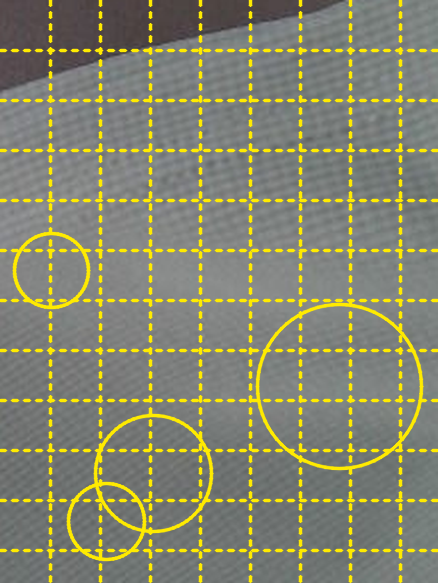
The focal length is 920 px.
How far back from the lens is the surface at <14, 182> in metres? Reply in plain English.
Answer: The camera sees the surface at <14, 182> at a depth of 0.173m.
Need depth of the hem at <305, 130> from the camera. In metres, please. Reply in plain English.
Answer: By my estimate, the hem at <305, 130> is 0.165m from the camera.
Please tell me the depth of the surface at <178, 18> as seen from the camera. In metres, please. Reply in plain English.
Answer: From the lens, the surface at <178, 18> is about 0.198m away.
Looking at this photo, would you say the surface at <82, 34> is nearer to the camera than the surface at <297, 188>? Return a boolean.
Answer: false
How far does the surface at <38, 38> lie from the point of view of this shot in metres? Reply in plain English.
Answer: From where the picture was taken, the surface at <38, 38> is about 0.194m away.
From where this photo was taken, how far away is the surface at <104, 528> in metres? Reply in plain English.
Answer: The surface at <104, 528> appears at a camera distance of 0.191m.
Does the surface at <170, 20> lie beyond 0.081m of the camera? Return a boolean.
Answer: true
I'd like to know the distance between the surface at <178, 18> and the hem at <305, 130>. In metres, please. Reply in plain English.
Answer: Measured in 3D, the distance from the surface at <178, 18> to the hem at <305, 130> is 0.050m.
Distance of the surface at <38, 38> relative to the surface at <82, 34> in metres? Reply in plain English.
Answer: From the surface at <82, 34> to the surface at <38, 38> it is 0.009m.
